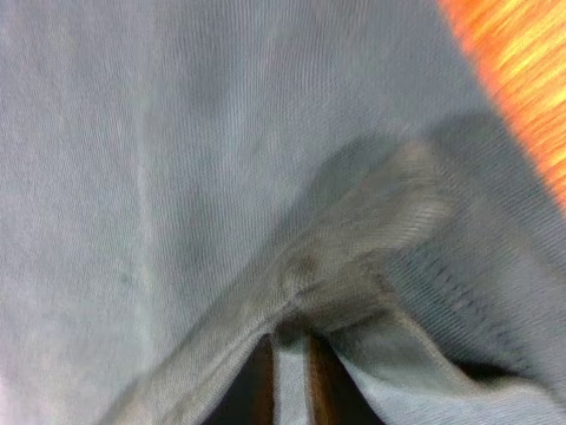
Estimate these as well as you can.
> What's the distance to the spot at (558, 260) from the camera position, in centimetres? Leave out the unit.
9.1
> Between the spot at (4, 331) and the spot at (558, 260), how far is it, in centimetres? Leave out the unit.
22.2
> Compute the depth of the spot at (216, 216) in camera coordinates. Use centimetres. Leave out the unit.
12.3
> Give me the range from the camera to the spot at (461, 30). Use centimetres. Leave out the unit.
8.6
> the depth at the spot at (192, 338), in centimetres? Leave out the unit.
14.0
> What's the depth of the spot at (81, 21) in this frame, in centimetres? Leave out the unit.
12.2
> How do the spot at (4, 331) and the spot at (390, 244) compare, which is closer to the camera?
spot at (390, 244)
